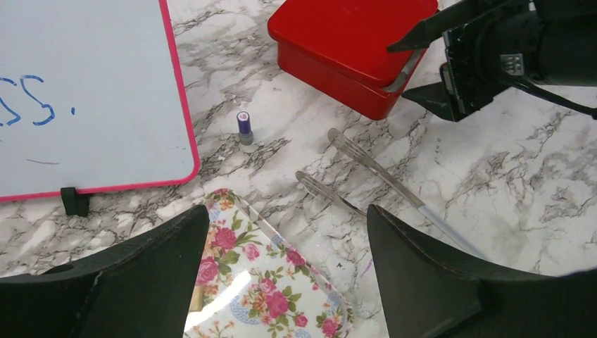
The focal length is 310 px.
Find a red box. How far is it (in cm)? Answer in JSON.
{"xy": [331, 80], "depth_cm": 41.1}
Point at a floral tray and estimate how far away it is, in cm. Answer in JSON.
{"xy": [261, 296], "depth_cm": 32.8}
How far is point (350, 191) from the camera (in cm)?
38.6
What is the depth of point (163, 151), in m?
0.32
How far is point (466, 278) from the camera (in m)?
0.06
